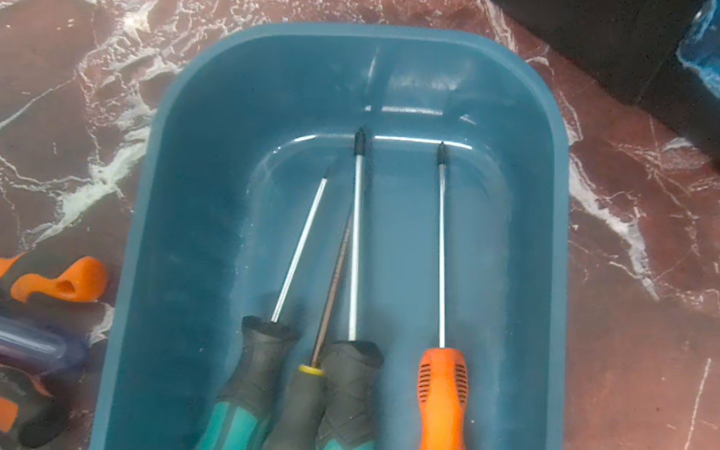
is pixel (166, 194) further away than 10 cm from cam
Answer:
Yep.
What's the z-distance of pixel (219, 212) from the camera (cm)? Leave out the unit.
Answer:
25.1
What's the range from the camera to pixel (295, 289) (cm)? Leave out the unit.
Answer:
25.2
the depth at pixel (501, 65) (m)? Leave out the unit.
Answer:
0.198
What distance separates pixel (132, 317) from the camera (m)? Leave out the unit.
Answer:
0.199
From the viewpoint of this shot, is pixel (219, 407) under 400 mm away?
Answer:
Yep.
